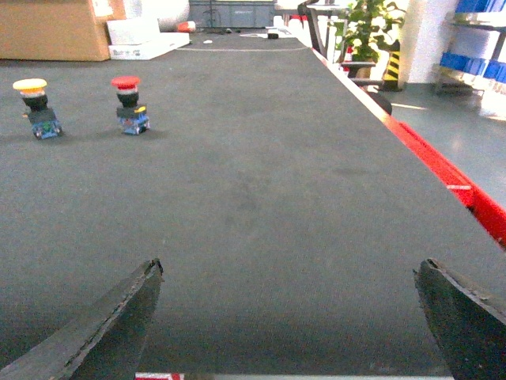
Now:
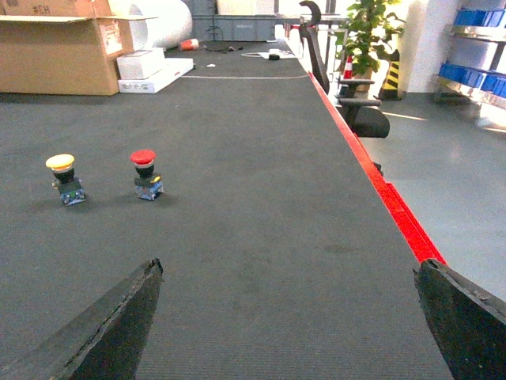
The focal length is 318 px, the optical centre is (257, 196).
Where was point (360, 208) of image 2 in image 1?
[370, 141]
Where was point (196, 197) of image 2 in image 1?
[186, 132]
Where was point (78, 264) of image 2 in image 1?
[45, 185]
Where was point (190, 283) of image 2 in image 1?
[174, 199]
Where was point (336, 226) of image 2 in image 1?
[344, 154]
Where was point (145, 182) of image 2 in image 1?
[128, 112]
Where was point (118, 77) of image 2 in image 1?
[109, 43]
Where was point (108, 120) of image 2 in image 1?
[96, 78]
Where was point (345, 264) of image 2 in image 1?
[358, 184]
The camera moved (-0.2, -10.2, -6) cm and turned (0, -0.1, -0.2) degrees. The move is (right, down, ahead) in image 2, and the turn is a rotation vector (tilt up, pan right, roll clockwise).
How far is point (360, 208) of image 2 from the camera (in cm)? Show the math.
Same point in image 1: (370, 141)
Lens distortion: small
With the camera's turn undone = (370, 141) rotated by (0, 0.1, 0.2) degrees = (371, 141)
Disparity in y = 141 - 208 = -67 px
Pixels from centre = 141 - 196 = -55 px
Depth = (focal length · move down - pixels from centre · move ahead) / disparity = (318 · (-10.2) - (-55) · (-6)) / (-67) = (-3243.6 - 330) / (-67) = -3573.6 / (-67) = 53.3 cm
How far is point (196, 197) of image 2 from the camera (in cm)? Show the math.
Same point in image 1: (186, 132)
Lens distortion: small
With the camera's turn undone = (186, 132) rotated by (0, 0.1, 0.2) degrees = (187, 132)
Disparity in y = 132 - 197 = -65 px
Pixels from centre = 132 - 196 = -64 px
Depth = (focal length · move down - pixels from centre · move ahead) / disparity = (318 · (-10.2) - (-64) · (-6)) / (-65) = (-3243.6 - 384) / (-65) = -3627.6 / (-65) = 55.8 cm
